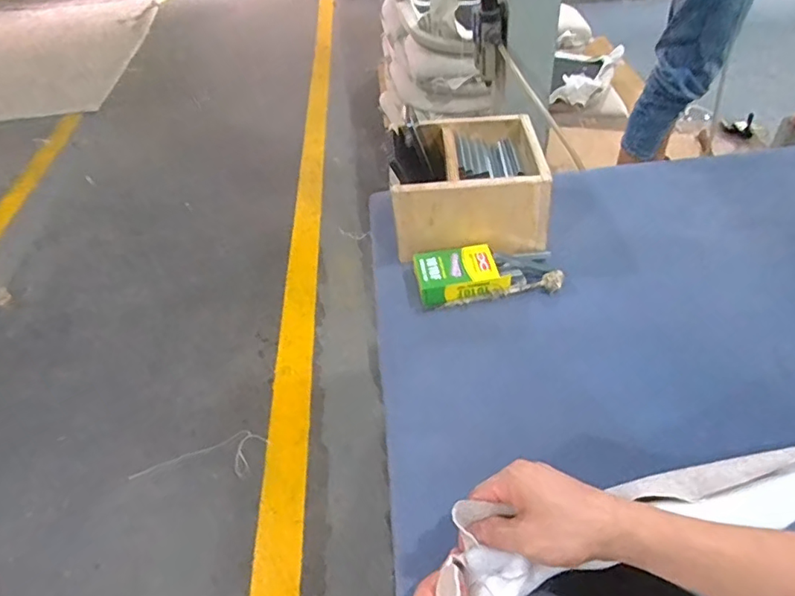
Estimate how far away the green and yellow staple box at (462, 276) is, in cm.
77.4
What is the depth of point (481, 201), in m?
0.766
